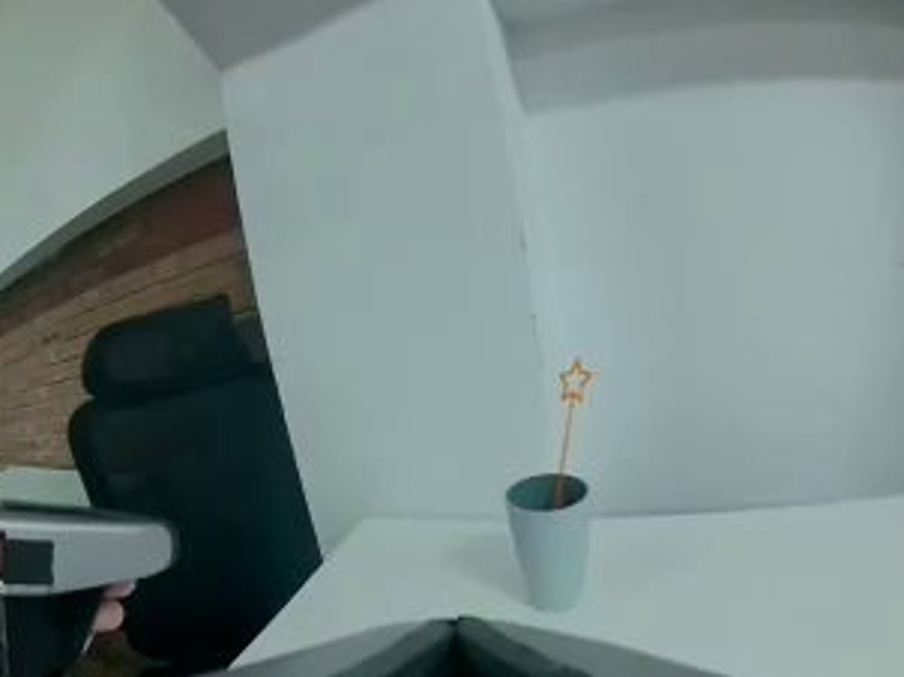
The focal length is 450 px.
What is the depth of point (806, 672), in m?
0.262
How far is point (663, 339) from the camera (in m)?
0.620
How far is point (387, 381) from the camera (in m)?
0.588
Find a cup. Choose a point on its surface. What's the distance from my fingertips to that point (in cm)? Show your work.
Where the fingertips would meet: pixel (430, 622), depth ≈ 10.7 cm
Cup: pixel (549, 534), depth ≈ 36.5 cm
Forward = object depth - fingertip depth = 36.5 - 10.7 = 25.8 cm
Right of the fingertips ≈ 8.3 cm
Down from the fingertips ≈ 5.1 cm
Total distance = √(forward² + right² + down²) = √(25.8² + 8.3² + 5.1²) = 27.6 cm
